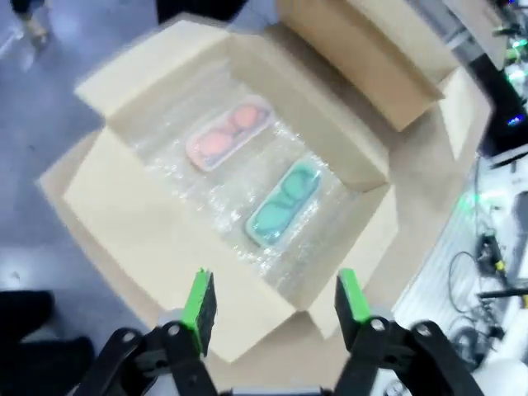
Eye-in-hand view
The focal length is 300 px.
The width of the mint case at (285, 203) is 5.5 centimetres.
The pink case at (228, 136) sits 48.9 centimetres from the camera.
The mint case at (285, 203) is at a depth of 47.4 centimetres.
